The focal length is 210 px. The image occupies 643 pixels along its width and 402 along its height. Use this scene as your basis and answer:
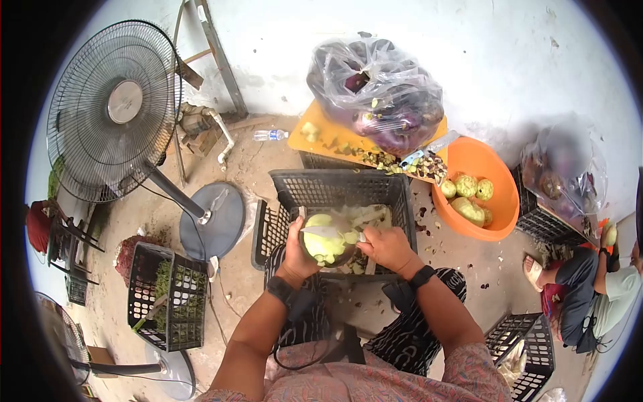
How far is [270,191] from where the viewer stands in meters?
0.951

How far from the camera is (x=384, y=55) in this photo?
512 mm

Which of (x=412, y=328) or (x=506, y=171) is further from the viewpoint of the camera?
(x=506, y=171)

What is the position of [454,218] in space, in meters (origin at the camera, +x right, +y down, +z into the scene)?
(0.433, 0.020, 0.696)

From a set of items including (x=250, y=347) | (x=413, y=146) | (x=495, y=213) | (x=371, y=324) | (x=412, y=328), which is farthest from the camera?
(x=495, y=213)

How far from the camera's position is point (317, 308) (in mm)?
417

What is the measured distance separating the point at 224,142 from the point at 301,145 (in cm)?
74.8

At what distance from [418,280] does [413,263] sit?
0.109 feet

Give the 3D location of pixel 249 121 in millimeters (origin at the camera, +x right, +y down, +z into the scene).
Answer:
(-601, -605, 1182)

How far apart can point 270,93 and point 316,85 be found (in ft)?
2.256

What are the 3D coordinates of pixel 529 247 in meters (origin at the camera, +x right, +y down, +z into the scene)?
(1.094, 0.202, 0.793)

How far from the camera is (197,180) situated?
1.019 metres

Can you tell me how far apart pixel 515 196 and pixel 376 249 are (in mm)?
874

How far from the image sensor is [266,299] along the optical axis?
13.36 inches

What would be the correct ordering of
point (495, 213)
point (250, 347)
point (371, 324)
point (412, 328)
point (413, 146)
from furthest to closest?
point (495, 213) > point (371, 324) > point (413, 146) > point (412, 328) > point (250, 347)

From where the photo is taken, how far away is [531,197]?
2.308 feet

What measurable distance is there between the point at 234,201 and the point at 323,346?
2.602 ft

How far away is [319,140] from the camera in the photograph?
0.711m

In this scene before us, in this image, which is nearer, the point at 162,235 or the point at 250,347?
the point at 250,347

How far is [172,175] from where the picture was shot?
40.60 inches

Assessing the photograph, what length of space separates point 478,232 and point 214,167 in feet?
4.588

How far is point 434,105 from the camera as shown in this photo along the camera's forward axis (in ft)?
1.728

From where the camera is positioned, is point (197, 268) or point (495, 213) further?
point (495, 213)
